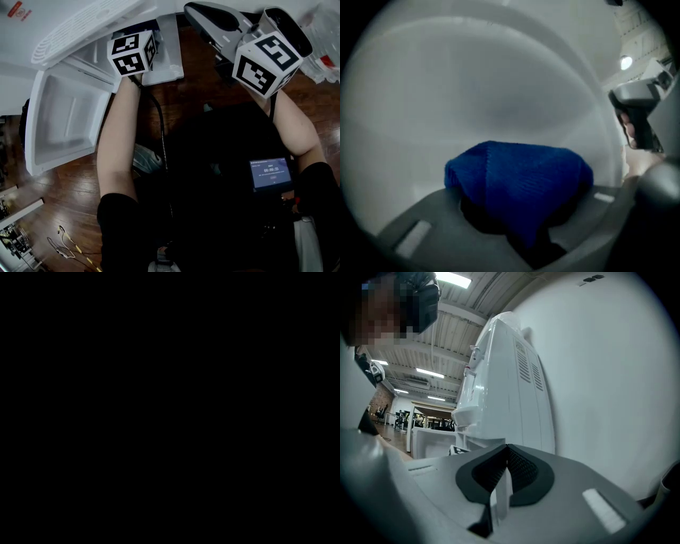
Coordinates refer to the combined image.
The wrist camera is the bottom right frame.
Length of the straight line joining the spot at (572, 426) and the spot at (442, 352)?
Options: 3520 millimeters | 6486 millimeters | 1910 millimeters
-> 3520 millimeters
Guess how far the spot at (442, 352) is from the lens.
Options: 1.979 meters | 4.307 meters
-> 1.979 meters
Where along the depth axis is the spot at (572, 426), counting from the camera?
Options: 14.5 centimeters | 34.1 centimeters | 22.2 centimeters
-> 22.2 centimeters
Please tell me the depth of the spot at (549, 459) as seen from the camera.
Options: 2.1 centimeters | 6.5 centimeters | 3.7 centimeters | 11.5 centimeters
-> 6.5 centimeters
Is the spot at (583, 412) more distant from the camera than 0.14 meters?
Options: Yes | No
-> Yes
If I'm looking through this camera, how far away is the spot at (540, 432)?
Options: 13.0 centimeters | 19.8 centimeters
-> 19.8 centimeters
